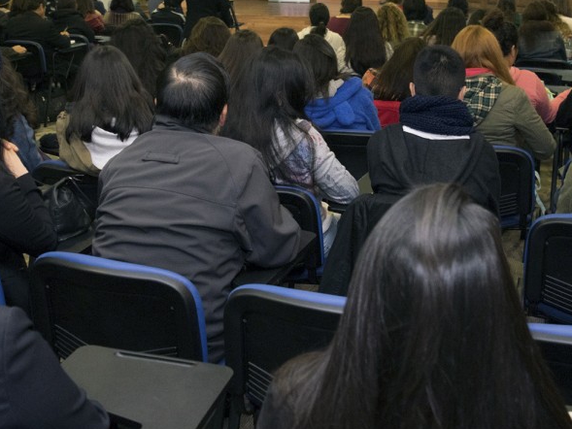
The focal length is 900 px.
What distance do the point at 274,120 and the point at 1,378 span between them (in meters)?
2.04

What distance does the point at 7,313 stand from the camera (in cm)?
140

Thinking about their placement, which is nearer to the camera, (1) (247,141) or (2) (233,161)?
(2) (233,161)

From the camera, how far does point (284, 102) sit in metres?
3.26

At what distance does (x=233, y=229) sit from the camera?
2405mm

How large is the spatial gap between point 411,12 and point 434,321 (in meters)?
7.66

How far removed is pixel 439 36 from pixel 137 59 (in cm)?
192

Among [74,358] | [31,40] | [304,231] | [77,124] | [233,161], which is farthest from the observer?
[31,40]

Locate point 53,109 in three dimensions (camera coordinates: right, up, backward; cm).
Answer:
(-226, 103, -867)

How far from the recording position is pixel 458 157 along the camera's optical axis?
2.89 m

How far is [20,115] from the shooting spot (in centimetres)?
402

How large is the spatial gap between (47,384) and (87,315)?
917 millimetres

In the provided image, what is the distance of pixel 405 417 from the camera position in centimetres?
100

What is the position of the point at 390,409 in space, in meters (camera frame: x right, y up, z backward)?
(0.12, -0.21, -1.01)

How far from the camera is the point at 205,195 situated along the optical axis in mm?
2381

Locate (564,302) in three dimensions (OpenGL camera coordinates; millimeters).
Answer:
(900, -282, -2937)

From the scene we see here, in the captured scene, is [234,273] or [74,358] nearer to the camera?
[74,358]

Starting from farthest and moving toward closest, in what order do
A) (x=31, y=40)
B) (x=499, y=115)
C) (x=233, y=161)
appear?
(x=31, y=40), (x=499, y=115), (x=233, y=161)

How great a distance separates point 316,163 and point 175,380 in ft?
5.73

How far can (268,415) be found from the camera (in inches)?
47.0

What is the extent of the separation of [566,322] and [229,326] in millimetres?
1367

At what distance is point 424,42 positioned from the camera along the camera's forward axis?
4962 mm

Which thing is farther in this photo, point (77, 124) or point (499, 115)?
point (499, 115)
